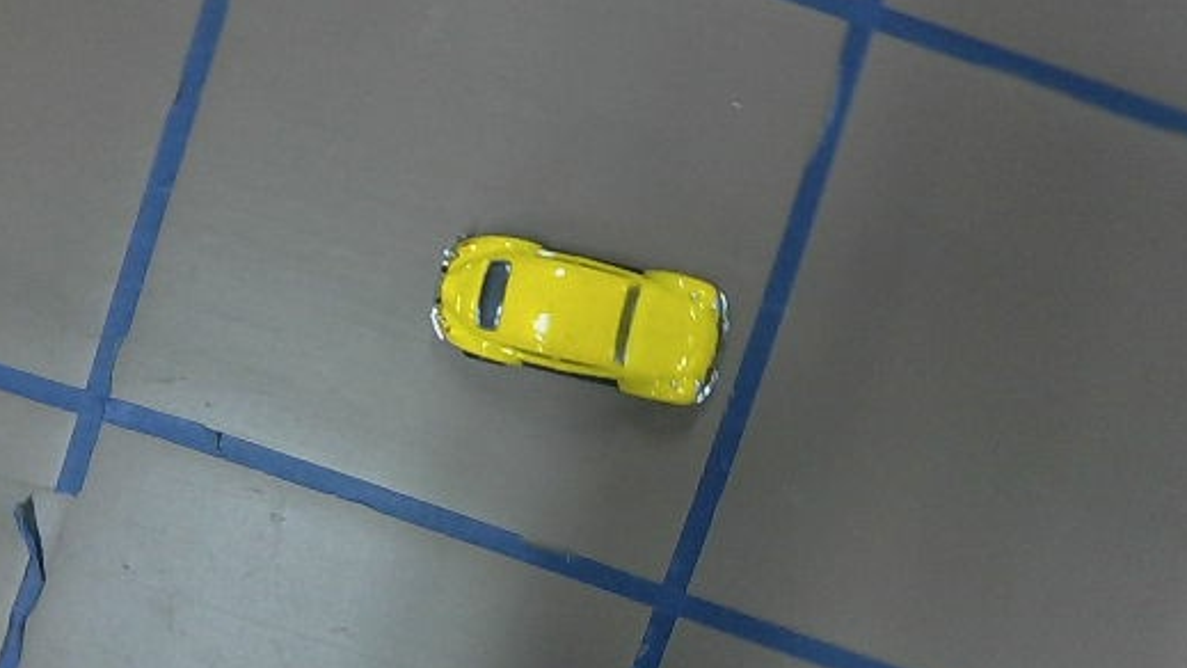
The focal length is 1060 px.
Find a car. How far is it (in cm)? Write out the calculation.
Pixel: (518, 305)
Edge pixels: (441, 287), (720, 348)
Span in pixels = sqrt((720 - 441)^2 + (348 - 287)^2) = 286 px
Actual span: about 10.8 cm
Depth = focal length * actual span / span in pixels = 1060 * 10.8 / 286 = 40.0 cm
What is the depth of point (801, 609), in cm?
42.5
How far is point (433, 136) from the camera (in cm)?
41.6
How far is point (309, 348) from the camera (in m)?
0.42
